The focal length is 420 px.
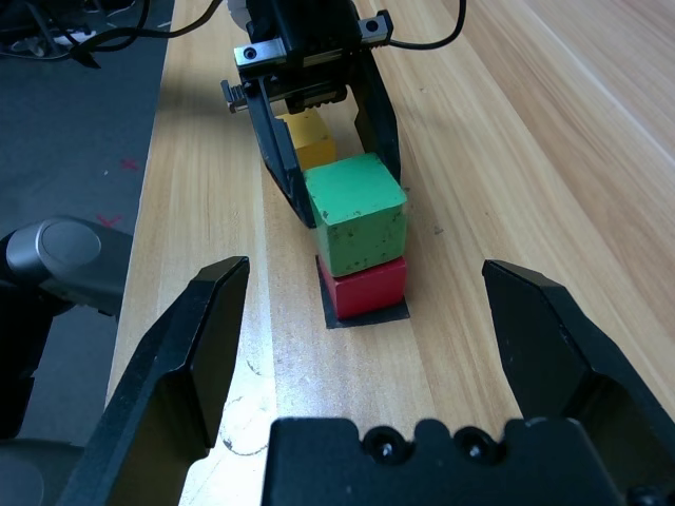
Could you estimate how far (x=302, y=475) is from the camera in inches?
2.16

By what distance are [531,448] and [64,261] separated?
0.478m

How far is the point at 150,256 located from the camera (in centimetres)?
27.6

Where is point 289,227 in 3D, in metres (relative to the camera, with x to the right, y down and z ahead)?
(-0.029, -0.017, 0.288)

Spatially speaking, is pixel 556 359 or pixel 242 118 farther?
pixel 242 118

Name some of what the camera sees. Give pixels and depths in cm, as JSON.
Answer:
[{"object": "green block", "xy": [354, 211], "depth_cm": 18.8}, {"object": "red block", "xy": [363, 287], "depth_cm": 22.2}]

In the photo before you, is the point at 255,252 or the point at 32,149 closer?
the point at 255,252

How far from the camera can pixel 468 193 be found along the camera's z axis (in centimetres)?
29.9

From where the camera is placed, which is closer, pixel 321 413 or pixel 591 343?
pixel 591 343

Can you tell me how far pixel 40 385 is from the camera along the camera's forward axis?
1.037 metres

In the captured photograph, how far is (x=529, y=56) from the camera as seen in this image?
0.404m

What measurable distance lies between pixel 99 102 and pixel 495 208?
76.09 inches

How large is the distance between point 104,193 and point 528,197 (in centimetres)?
144.4

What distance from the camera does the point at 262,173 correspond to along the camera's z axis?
323 millimetres

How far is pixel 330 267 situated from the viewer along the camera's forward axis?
0.205 metres

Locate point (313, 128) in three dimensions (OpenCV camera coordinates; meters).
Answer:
(-0.013, -0.087, 0.293)

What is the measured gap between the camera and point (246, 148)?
342 millimetres

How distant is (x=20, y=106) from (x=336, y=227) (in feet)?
7.142
